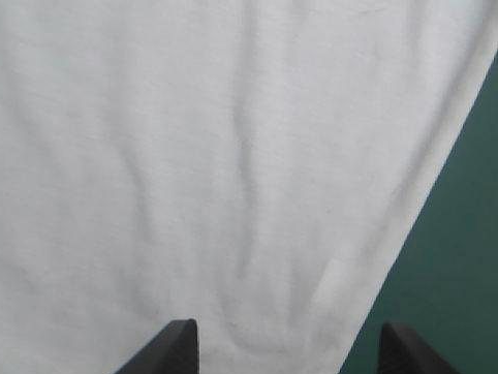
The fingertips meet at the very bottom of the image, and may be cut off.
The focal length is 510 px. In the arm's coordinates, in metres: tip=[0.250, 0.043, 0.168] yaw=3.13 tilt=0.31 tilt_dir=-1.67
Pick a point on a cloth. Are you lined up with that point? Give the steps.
Cloth: pixel (223, 164)
Spot straight below the gripper: (279, 291)
Error right in the image ≈ -0.025 m
Error up in the image ≈ 0.051 m
Image right, in the arm's axes = (cos(yaw), sin(yaw)) = (cos(3.13), sin(3.13)) = (-1.000, 0.012)
Image up, in the arm's axes = (-sin(yaw), cos(yaw)) = (-0.012, -1.000)
Move = error right * image right + error up * image up = -0.025 * (-1.000, 0.012) + 0.051 * (-0.012, -1.000) = (0.024, -0.051) m
Goal = tip + move = (0.250, 0.043) + (0.024, -0.051) = (0.274, -0.008) m
Length of the move = sqrt(0.024^2 + (-0.051)^2) = 0.056 m
Lined up (within 0.02 m)? 0.056 >= 0.02, so no
